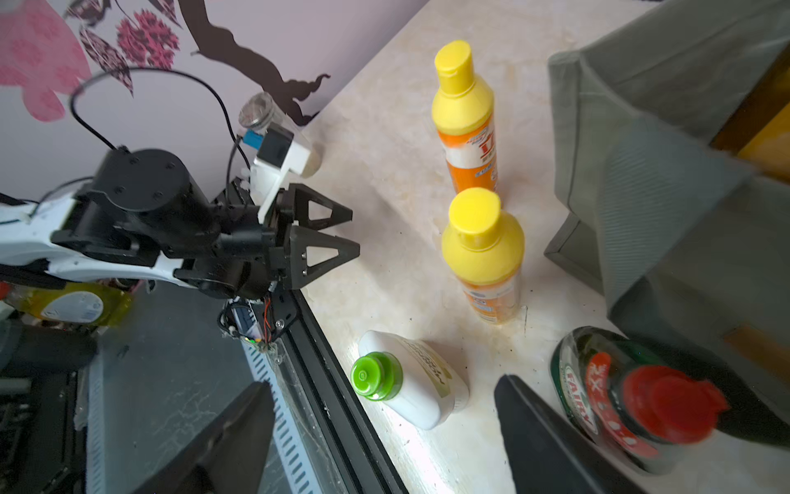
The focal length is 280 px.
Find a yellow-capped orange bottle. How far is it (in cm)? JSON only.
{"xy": [462, 112], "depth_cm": 23.2}
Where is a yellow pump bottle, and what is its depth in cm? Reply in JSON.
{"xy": [484, 234], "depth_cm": 15.5}
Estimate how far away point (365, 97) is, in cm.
62.7
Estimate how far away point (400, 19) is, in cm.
69.8
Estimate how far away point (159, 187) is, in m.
0.236
